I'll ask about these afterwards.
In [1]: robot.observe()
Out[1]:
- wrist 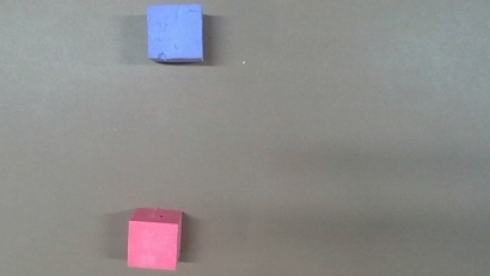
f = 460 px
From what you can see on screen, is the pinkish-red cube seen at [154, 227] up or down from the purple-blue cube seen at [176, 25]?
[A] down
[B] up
[A] down

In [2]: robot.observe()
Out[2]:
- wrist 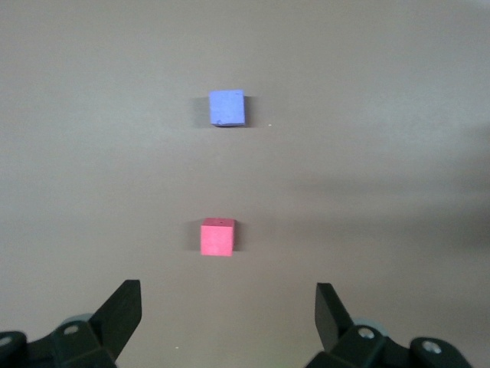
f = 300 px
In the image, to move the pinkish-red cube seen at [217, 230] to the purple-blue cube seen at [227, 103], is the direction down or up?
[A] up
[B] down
[A] up

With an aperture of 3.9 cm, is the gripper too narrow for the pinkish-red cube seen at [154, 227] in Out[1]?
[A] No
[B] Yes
[B] Yes

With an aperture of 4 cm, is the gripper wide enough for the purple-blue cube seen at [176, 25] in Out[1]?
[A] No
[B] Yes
[A] No

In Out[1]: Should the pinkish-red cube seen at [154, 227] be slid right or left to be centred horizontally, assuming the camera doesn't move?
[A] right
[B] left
[A] right

